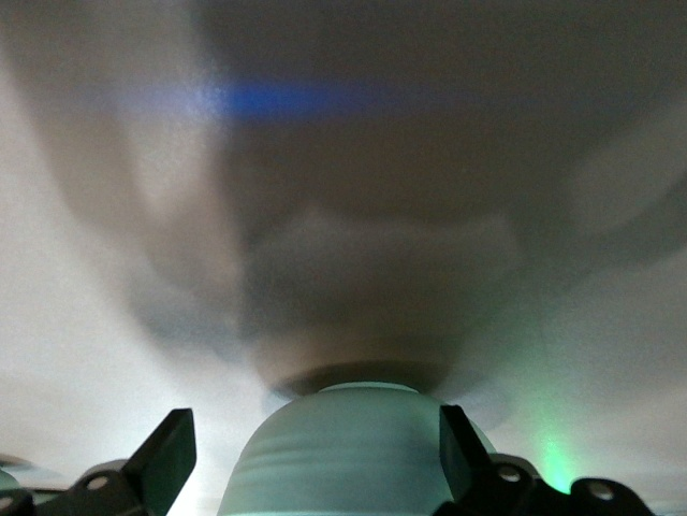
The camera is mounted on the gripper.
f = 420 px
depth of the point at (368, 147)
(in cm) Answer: 9.2
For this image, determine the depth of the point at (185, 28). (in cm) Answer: 7.2
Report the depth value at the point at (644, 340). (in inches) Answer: 6.2
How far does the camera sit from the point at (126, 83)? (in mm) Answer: 81
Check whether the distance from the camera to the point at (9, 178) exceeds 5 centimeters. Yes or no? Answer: yes
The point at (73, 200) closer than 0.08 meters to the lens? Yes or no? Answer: no
